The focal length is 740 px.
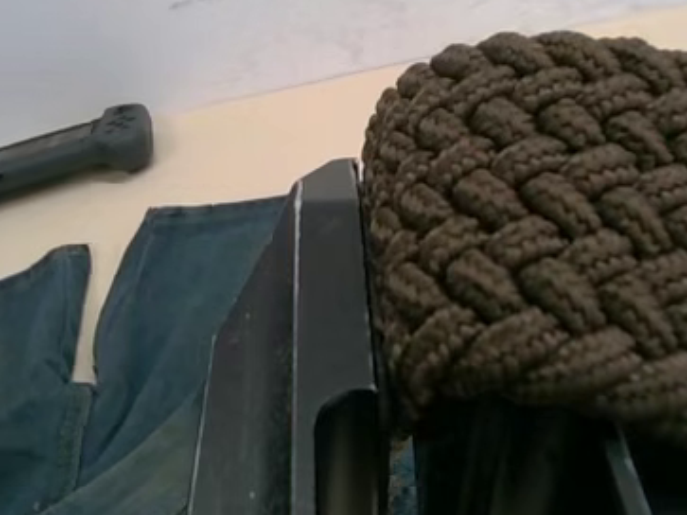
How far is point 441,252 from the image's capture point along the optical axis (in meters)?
0.06

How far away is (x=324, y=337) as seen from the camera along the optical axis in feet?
0.21

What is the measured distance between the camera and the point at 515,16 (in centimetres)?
66.4

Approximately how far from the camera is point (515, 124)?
0.07 meters

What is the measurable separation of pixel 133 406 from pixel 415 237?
0.36 metres

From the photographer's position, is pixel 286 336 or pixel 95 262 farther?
pixel 95 262

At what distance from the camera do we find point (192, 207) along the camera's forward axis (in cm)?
56.6

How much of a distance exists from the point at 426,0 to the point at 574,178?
2.098ft

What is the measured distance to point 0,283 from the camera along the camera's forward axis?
54.8 centimetres

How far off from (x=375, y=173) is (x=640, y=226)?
0.03 m

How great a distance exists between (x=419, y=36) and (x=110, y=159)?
30.2 cm

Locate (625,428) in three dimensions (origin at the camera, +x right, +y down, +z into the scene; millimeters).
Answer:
(23, 14, 62)

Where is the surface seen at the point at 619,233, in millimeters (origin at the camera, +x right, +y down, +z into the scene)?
(23, -2, 62)

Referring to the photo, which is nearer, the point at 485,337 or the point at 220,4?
the point at 485,337

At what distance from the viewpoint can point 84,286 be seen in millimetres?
518

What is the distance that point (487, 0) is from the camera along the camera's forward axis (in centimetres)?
65.7

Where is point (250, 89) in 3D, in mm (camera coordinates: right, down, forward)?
(-91, -164, 713)

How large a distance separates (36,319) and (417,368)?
48.6cm

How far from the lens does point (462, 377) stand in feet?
0.20

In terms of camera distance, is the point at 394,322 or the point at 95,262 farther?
the point at 95,262
